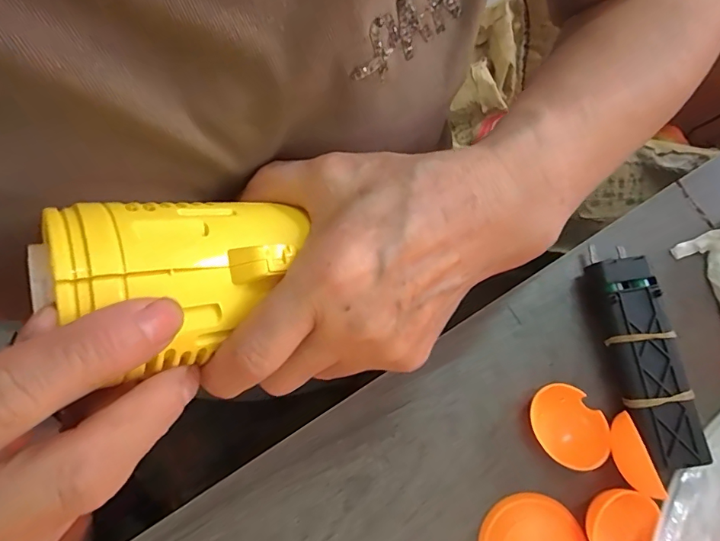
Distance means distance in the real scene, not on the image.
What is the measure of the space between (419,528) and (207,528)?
0.113 metres

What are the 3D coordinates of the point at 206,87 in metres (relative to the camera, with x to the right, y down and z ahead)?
(-0.050, -0.060, 0.146)

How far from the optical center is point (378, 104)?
6.51 inches

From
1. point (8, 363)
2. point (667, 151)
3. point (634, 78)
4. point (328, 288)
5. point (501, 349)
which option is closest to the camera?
point (8, 363)

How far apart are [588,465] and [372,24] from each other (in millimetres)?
227

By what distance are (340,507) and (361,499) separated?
0.038 ft

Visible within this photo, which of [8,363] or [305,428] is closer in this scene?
[8,363]

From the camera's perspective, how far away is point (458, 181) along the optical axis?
0.515ft

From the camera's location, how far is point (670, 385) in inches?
8.90

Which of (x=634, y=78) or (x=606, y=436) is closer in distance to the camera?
(x=634, y=78)

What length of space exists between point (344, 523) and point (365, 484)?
0.072 feet

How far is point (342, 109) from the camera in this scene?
16.1 centimetres

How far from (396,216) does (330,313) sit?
0.039 m

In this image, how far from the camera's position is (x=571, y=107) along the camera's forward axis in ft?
0.581

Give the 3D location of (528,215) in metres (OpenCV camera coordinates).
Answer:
(0.064, -0.021, 0.166)

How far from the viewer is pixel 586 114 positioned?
0.586 feet

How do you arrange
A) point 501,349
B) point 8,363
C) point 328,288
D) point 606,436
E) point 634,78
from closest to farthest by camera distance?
point 8,363
point 328,288
point 634,78
point 606,436
point 501,349

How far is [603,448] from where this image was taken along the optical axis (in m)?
0.226

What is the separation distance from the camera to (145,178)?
15.8 centimetres

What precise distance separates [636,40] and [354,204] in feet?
0.497

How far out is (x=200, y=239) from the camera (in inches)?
5.62

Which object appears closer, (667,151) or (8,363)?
(8,363)

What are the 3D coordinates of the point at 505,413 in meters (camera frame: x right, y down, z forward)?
(0.082, 0.080, 0.248)
